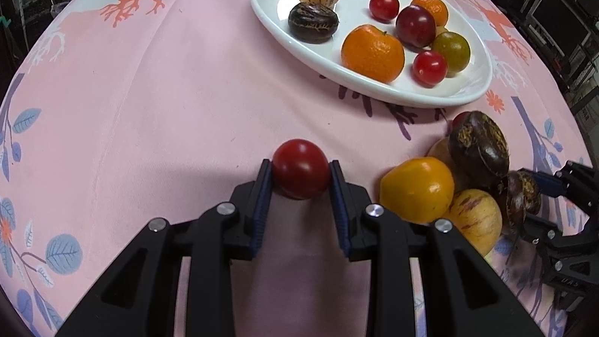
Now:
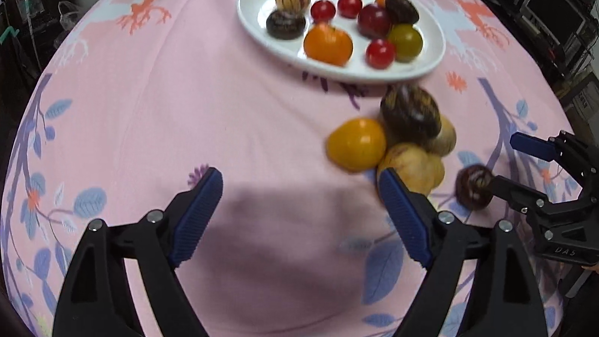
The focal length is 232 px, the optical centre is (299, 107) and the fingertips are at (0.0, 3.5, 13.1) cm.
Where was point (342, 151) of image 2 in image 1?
[402, 202]
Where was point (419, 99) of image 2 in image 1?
[494, 134]
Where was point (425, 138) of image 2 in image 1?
[497, 182]
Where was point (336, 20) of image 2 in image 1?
[372, 23]
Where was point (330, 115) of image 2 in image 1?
[379, 148]
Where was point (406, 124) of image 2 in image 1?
[486, 169]
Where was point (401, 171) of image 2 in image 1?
[474, 228]
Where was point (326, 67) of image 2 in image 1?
[372, 82]
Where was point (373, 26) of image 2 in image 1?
[415, 34]
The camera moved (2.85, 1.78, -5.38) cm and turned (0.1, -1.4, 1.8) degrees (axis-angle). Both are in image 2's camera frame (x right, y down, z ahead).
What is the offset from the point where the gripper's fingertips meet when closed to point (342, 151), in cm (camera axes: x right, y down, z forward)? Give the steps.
Same point in image 1: (402, 202)
Lens distortion: too large to triangulate
Depth ≈ 15.3 cm
Right of the camera = (x − centre x) × depth / focal length = (342 − 299) × 15.3 / 232 = 2.8 cm
Down from the camera = (y − centre y) × depth / focal length = (151 − 107) × 15.3 / 232 = 2.9 cm
Offset = (right, down, depth) − fingertips = (2.8, 2.9, 15.3) − (0.0, 3.5, 13.1) = (2.8, -0.6, 2.2) cm
Between the fingers? no
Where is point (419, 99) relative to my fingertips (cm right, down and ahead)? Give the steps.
Same point in image 1: (494, 134)
Lens distortion: too large to triangulate
Depth ≈ 14.6 cm
Right of the camera ≈ 8.3 cm
Down from the camera ≈ -0.6 cm
Offset = (right, down, depth) − fingertips = (8.3, -0.6, 14.6) − (0.0, 3.5, 13.1) = (8.3, -4.1, 1.5) cm
Between the fingers? no
